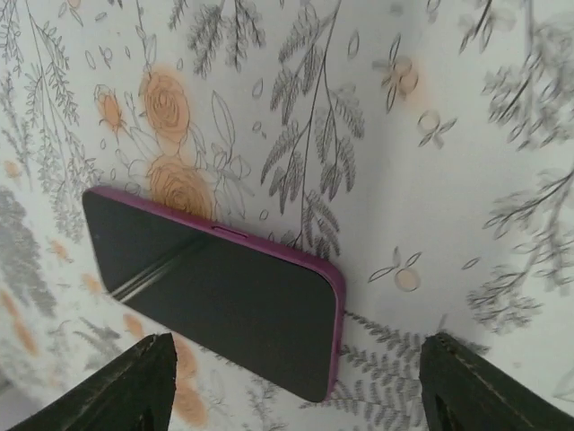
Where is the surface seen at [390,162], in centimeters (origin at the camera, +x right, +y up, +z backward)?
(3.1, 1.6, -11.7)

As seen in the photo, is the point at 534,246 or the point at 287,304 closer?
the point at 534,246

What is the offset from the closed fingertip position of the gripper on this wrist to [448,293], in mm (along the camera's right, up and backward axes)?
(49, 10, -27)

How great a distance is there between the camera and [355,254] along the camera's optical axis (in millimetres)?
137

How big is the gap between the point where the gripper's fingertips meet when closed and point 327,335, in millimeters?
56

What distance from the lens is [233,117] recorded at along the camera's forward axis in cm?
14.3

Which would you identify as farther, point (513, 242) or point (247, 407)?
point (247, 407)

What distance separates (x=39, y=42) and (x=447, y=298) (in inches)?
8.56

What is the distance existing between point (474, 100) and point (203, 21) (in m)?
0.094

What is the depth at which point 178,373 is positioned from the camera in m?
0.239

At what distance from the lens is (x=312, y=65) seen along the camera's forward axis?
4.70 inches

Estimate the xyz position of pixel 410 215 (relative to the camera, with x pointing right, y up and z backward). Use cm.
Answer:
(3.8, 0.0, -12.0)

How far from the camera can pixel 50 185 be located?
23.9cm

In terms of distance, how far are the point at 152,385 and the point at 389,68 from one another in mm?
99

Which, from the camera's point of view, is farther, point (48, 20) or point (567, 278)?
point (48, 20)

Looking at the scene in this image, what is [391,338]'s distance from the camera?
5.55 inches

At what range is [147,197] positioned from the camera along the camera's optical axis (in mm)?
190

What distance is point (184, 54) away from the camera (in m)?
0.145

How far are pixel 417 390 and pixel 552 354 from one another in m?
0.049

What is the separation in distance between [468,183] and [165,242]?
131 millimetres

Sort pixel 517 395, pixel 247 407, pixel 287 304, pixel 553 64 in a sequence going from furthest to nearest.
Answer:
pixel 247 407 → pixel 287 304 → pixel 553 64 → pixel 517 395

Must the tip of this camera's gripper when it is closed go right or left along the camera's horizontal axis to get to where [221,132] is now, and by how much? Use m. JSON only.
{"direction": "left", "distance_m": 0.028}

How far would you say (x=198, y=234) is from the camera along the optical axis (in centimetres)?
16.6

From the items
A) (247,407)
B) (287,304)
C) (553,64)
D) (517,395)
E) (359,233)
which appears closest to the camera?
(517,395)

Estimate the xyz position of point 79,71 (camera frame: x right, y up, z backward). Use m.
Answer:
(-0.098, 0.068, -0.183)

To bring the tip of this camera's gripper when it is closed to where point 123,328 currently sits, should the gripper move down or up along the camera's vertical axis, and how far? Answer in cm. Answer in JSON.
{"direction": "down", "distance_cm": 4.0}

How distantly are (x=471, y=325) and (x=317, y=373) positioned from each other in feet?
0.219
